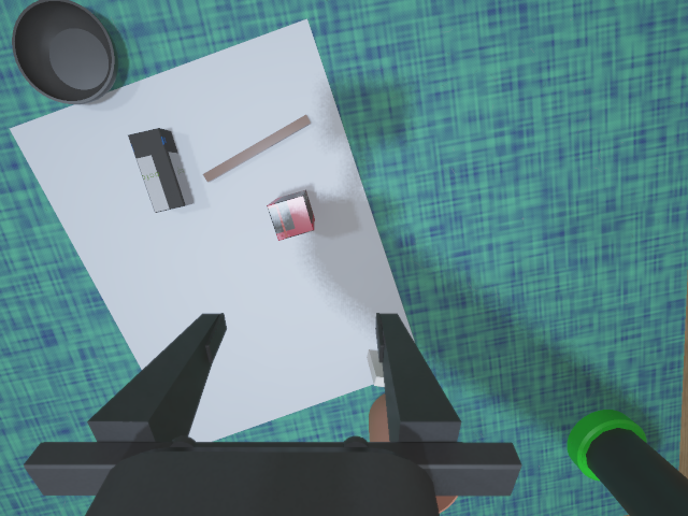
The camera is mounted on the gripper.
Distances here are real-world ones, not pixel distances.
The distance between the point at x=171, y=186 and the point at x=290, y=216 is 12 cm.
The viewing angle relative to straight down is 14 degrees.
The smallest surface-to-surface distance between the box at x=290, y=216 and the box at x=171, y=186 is 8 cm.
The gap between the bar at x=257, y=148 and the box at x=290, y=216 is 5 cm.
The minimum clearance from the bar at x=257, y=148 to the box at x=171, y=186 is 2 cm.
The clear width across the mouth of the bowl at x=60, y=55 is 8 cm.
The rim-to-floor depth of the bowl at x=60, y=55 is 2 cm.
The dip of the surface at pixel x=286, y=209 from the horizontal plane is 0 degrees.
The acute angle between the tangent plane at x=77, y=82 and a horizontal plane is 1 degree.
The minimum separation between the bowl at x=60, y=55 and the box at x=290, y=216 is 17 cm.
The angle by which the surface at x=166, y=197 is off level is 0 degrees.
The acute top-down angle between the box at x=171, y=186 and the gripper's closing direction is 77 degrees.
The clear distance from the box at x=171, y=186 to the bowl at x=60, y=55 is 4 cm.
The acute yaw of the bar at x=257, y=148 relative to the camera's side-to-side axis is 29 degrees.
